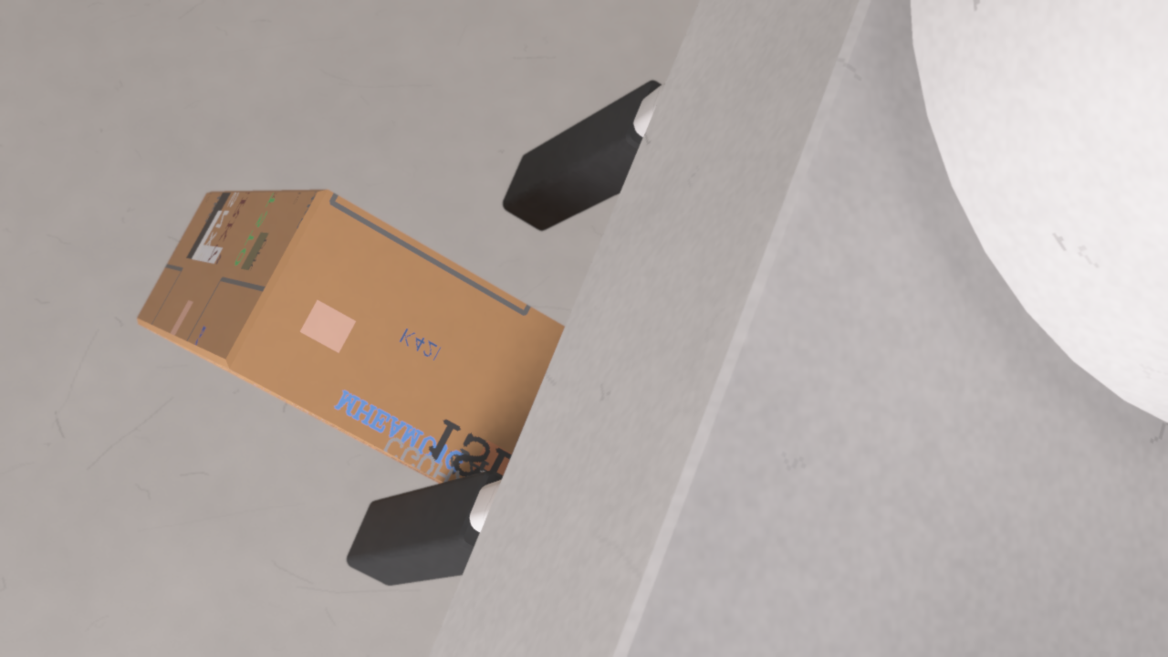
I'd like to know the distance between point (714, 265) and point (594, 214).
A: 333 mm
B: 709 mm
B
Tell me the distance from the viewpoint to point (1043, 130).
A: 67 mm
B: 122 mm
B
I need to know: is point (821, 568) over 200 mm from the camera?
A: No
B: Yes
A
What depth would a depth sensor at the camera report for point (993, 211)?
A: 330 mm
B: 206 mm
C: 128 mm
C
